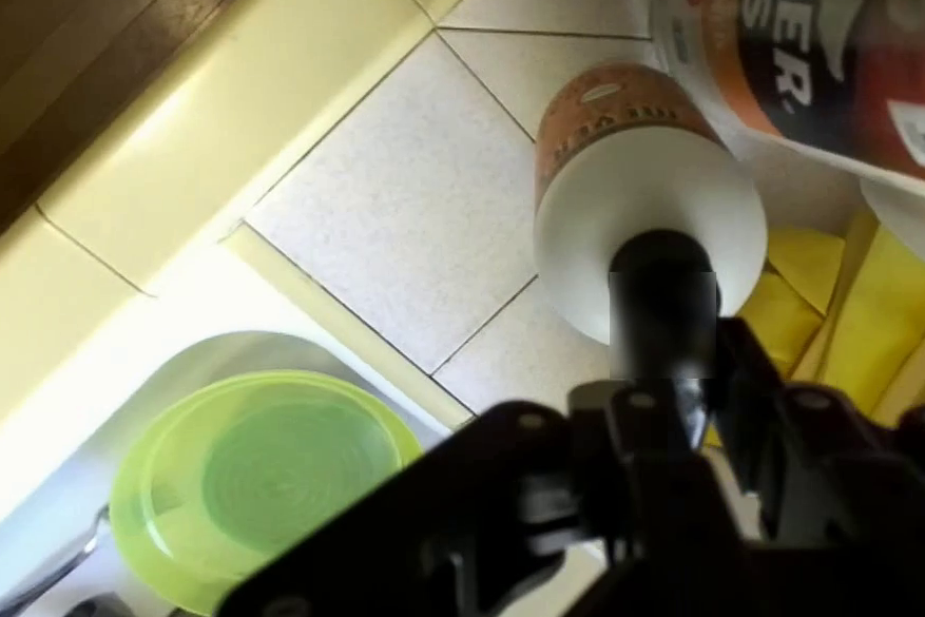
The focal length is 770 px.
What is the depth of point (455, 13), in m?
0.30
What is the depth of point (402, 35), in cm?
29.8
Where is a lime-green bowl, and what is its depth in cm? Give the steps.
Location: (276, 444)
Edge pixels: (125, 560), (353, 386)
Apparent size = √((353 − 125)² + (560 − 386)²) = 287 px
Actual size ≈ 16.6 cm
Depth = focal length × actual size / apparent size = 770 × 16.6 / 287 = 44.5 cm
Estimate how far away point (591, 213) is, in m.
0.22
